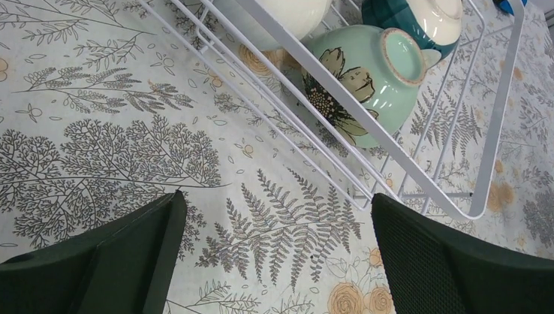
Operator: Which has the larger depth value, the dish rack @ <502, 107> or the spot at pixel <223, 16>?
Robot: Looks like the dish rack @ <502, 107>.
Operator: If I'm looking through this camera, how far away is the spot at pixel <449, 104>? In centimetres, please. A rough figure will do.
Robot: The spot at pixel <449, 104> sits about 44 centimetres away.
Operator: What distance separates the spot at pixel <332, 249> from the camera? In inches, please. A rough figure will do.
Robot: It's 11 inches away.
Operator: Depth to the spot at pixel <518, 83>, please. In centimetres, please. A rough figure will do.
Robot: Approximately 57 centimetres.
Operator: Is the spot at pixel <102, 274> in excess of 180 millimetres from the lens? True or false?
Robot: false
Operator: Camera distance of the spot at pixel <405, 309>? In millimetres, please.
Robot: That's 106 millimetres.
